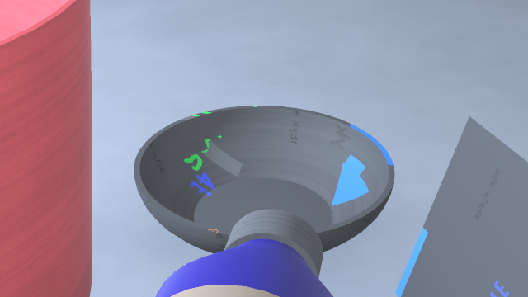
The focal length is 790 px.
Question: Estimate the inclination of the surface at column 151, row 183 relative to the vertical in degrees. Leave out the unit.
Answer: 34

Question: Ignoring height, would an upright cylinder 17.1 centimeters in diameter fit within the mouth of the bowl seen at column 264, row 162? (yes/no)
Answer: no

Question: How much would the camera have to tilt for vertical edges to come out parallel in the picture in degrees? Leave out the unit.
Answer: 29

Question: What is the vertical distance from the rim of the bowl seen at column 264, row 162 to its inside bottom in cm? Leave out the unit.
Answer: 2.3

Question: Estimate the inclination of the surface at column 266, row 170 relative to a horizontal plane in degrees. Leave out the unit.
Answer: 31

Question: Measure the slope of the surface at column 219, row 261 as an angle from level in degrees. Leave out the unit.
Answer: 15

